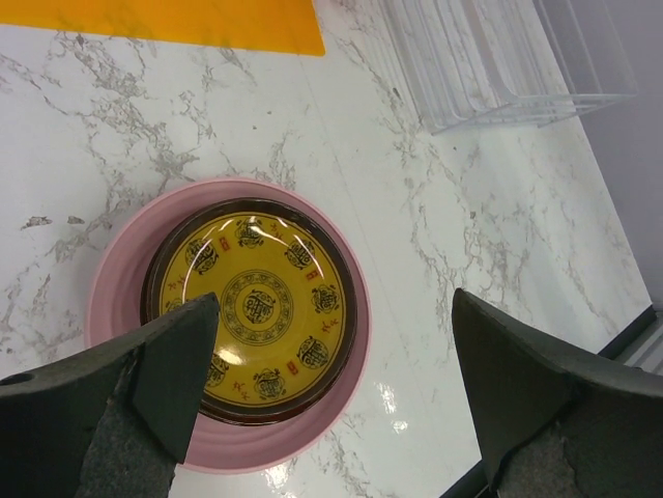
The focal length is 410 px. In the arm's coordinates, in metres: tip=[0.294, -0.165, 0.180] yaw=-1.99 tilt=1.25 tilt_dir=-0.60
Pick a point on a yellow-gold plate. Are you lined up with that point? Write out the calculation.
Yellow-gold plate: at (277, 274)
Going straight down, the gripper lands at: (225, 340)
Offset right in the picture ≈ 0.034 m
Offset up in the picture ≈ 0.050 m
Picture right, in the arm's axes = (cos(yaw), sin(yaw)) = (cos(-1.99), sin(-1.99)) = (-0.407, -0.913)
Picture up, in the arm's axes = (-sin(yaw), cos(yaw)) = (0.913, -0.407)
Move = offset right × picture right + offset up × picture up = 0.034 × (-0.407, -0.913) + 0.050 × (0.913, -0.407) = (0.032, -0.051) m
New position = tip + move = (0.294, -0.165) + (0.032, -0.051) = (0.326, -0.216) m
Length of the move = √(0.032² + (-0.051)²) = 0.060 m
Lined up (within 0.02 m)? 0.060 ≥ 0.02, so no
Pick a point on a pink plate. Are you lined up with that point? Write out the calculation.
Pink plate: at (222, 448)
Going straight down, the gripper lands at: (225, 340)
Offset right in the picture ≈ 0.003 m
Offset up in the picture ≈ -0.068 m
Picture right, in the arm's axes = (cos(yaw), sin(yaw)) = (cos(-1.99), sin(-1.99)) = (-0.407, -0.913)
Picture up, in the arm's axes = (-sin(yaw), cos(yaw)) = (0.913, -0.407)
Move = offset right × picture right + offset up × picture up = 0.003 × (-0.407, -0.913) + (-0.068) × (0.913, -0.407) = (-0.063, 0.025) m
New position = tip + move = (0.294, -0.165) + (-0.063, 0.025) = (0.231, -0.140) m
Length of the move = √((-0.063)² + 0.025²) = 0.068 m
Lined up (within 0.02 m)? 0.068 ≥ 0.02, so no
